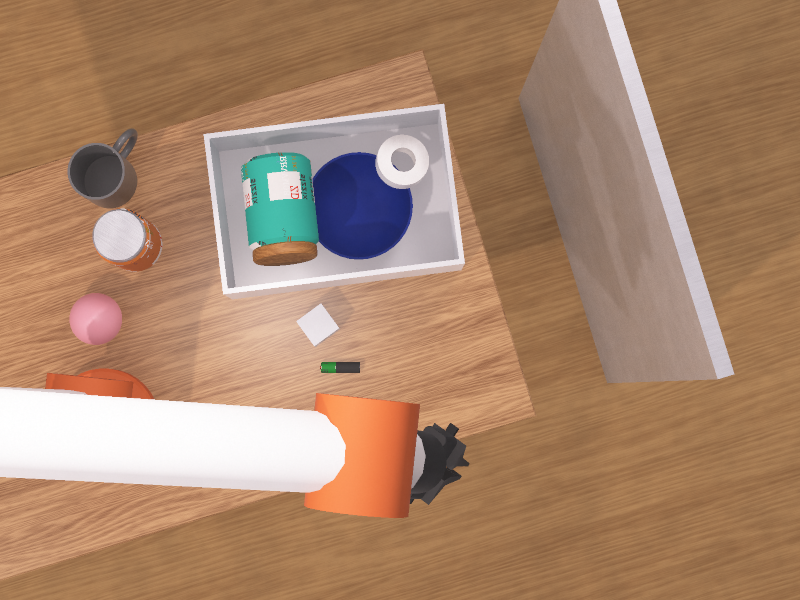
How far off is the block near (318, 325) from whoever took this picture? In metres, please. 2.21
Between pixel (57, 29) and the jar near (280, 209), what's closest to the camera? jar near (280, 209)
Judging from the image, how far is the jar near (280, 209) from the ball near (95, 318)? In metres, please. 0.28
Report the depth difference of pixel (350, 212) with respect to pixel (395, 493). In metres, please. 0.55
Could you estimate how far pixel (460, 148) is from the camera? In metres, please. 3.04
Which is closer to where the photo was taken from, pixel (565, 384) or the ball near (95, 318)? ball near (95, 318)
How far into the scene is the mug near (105, 172), counting from the camera? In metres, please. 2.25
What is the direct line distance between the mug near (105, 172) and the block near (318, 325)? In metres, please. 0.35
